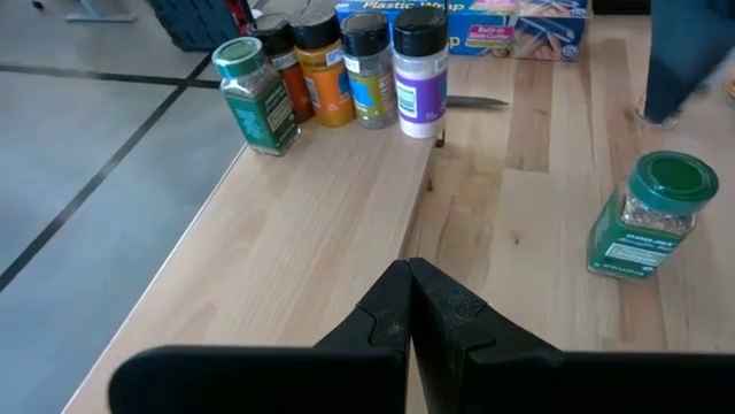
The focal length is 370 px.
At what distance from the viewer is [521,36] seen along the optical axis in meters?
0.475

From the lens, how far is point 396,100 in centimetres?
36.7

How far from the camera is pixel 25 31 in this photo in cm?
284.5

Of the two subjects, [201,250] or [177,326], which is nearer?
[177,326]

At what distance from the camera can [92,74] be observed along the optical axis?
231.3 centimetres

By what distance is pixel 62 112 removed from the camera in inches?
82.47

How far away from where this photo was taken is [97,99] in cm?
212.6

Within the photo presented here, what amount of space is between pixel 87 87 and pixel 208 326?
8.607ft

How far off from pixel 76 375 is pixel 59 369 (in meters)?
0.073

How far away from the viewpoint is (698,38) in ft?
0.543

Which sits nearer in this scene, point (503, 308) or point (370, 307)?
point (370, 307)

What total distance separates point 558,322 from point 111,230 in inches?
67.10

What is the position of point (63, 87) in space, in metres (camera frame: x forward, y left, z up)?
(2.254, 1.876, 0.750)

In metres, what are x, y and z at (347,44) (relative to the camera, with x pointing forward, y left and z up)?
(0.322, 0.020, 0.144)

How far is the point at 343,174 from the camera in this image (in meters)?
0.357

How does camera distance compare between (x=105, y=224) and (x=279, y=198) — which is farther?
(x=105, y=224)

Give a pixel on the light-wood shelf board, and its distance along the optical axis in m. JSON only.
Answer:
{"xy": [334, 196], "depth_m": 0.342}

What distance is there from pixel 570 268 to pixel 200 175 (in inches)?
63.05
